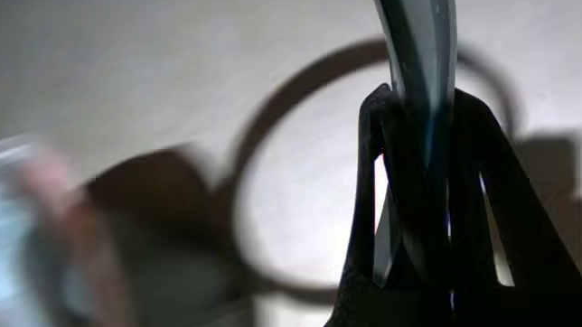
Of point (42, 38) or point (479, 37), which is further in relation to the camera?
point (42, 38)

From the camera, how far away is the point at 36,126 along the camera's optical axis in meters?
0.702

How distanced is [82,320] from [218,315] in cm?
24.1

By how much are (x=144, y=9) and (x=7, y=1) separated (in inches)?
7.22

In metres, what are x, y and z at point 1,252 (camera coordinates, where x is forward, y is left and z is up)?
(0.365, 0.161, -0.049)

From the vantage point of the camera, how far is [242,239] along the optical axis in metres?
0.602

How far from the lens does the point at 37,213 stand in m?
0.379

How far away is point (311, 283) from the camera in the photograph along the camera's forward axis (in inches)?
22.53

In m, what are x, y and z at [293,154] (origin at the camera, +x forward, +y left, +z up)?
(0.588, -0.005, 0.010)

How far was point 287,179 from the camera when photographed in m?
0.589

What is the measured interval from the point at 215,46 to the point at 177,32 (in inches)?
1.93

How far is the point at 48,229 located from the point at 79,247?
0.021 metres

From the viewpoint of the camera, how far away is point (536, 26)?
0.509 m

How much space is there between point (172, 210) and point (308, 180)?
151 millimetres

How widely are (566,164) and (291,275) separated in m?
0.280

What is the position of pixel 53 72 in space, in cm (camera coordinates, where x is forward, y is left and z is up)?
(70.0, 26.2, 10.4)

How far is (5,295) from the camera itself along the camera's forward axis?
36.6 cm

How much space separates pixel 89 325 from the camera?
1.199ft

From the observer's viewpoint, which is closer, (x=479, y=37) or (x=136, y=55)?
(x=479, y=37)

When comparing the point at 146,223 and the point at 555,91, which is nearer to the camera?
the point at 555,91

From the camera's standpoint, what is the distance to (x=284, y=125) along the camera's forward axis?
594 mm
